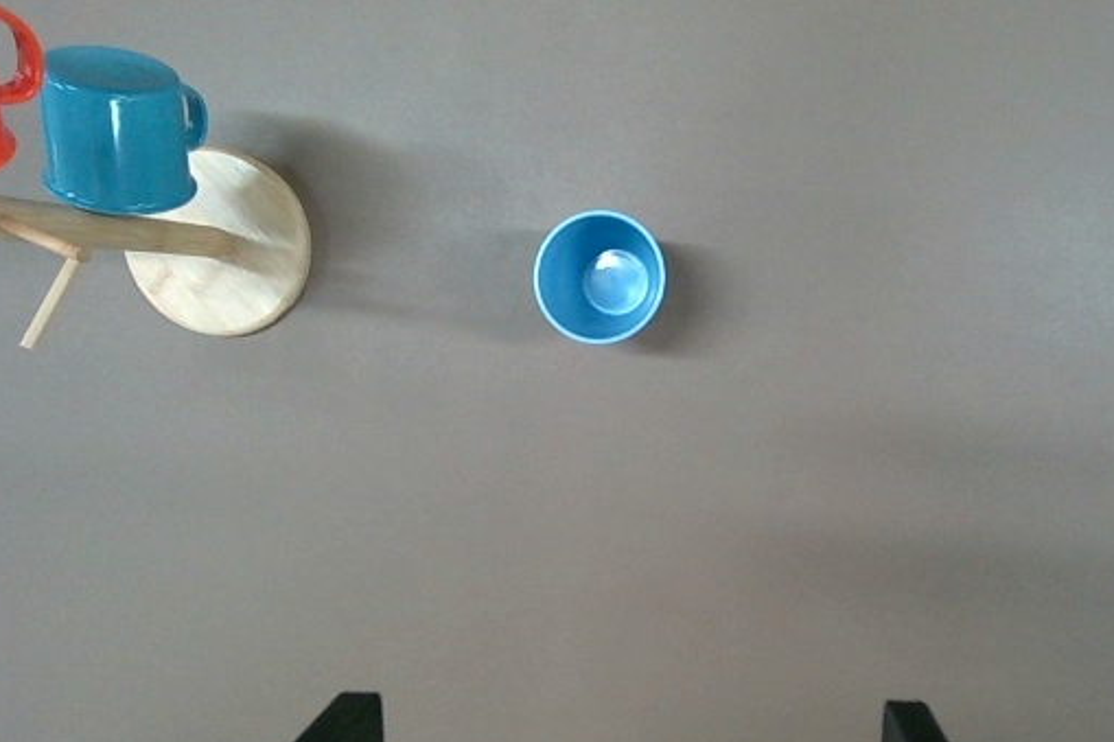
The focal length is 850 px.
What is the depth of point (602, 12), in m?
0.582
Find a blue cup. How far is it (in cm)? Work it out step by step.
Position in the image: (123, 123)
Edge pixels: (44, 130), (206, 130)
Apparent size = 206 - 44 = 162 px
Actual size ≈ 9.1 cm
Distance from the camera = focal length * actual size / apparent size = 850 * 9.1 / 162 = 47.7 cm
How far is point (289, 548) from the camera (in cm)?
64.0
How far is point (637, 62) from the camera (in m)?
0.587
